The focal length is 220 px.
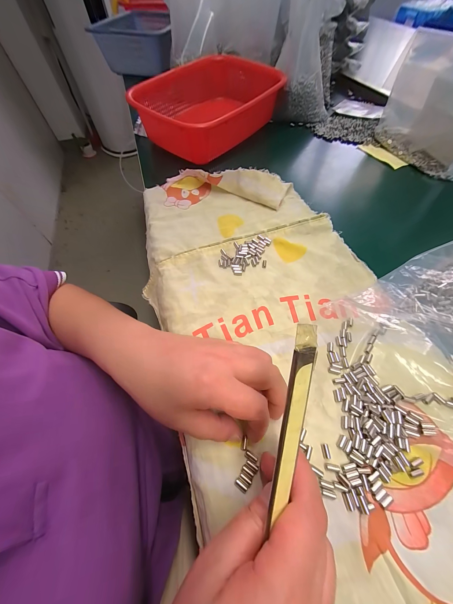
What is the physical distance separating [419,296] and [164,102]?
61.3 cm

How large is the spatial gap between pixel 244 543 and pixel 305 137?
645mm

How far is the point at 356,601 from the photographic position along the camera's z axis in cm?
14.0

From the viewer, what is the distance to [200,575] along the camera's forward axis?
114 mm

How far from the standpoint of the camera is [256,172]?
13.01 inches

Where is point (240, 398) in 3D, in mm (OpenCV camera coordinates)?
(9, 66, 151)

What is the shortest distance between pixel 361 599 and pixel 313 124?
68.9cm

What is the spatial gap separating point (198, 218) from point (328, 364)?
0.870ft

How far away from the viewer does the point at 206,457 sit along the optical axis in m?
0.18

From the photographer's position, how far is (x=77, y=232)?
1.68 metres

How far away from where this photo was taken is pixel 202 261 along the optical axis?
0.937ft

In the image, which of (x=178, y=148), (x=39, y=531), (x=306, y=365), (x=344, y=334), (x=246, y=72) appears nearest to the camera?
(x=306, y=365)

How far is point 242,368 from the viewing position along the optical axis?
166 mm

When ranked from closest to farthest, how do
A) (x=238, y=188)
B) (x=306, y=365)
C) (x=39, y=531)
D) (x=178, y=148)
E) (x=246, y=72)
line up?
(x=306, y=365) → (x=39, y=531) → (x=238, y=188) → (x=178, y=148) → (x=246, y=72)

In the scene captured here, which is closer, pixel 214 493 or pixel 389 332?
pixel 214 493

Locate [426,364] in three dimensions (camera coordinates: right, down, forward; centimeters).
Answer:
(19.5, 6.1, 21.5)

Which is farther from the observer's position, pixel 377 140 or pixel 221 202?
pixel 377 140

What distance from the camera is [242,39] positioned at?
0.52m

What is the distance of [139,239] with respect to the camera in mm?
1773

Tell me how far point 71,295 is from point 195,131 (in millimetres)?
317

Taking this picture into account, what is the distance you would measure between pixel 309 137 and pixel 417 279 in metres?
0.42

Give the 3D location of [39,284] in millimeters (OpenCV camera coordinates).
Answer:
(-205, -19, 240)

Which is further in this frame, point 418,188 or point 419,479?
point 418,188
